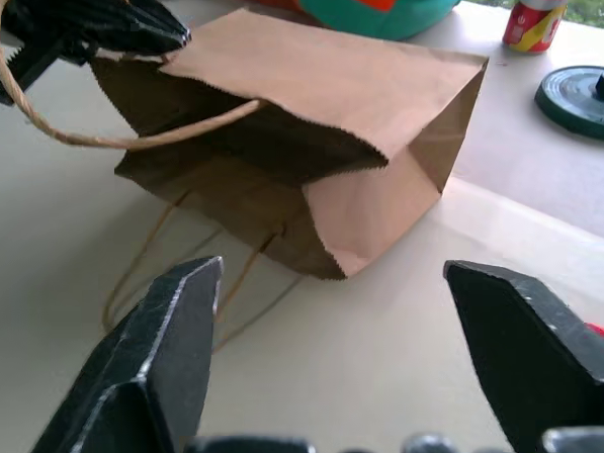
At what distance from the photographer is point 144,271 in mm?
246

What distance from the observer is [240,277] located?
0.239 meters

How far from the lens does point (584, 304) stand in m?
0.216

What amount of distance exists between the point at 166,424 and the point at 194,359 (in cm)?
1.4

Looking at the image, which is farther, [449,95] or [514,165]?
[514,165]

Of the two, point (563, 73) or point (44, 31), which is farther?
point (563, 73)

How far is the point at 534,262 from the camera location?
0.776 ft

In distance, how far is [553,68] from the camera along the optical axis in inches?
15.35

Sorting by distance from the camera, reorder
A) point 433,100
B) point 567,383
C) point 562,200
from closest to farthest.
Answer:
point 567,383 → point 433,100 → point 562,200

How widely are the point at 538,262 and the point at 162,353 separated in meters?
0.239

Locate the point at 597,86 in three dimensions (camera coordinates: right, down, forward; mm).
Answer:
(252, -120, 335)

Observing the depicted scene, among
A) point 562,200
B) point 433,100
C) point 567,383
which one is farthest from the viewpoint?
point 562,200

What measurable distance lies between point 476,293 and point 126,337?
0.071m

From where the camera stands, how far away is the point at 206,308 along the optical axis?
0.085 meters

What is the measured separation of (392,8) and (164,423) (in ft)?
1.482

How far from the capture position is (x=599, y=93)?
0.332 meters

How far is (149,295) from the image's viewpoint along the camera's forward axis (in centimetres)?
7.4

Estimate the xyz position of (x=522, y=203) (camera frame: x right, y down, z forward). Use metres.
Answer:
(0.150, -0.015, 0.269)

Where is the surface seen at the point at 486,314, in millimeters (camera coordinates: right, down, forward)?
(39, 19, 83)

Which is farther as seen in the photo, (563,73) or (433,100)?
(563,73)

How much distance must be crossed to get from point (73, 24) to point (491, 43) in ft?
1.342

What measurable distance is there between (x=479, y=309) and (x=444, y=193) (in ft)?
0.668

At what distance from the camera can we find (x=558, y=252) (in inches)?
9.48
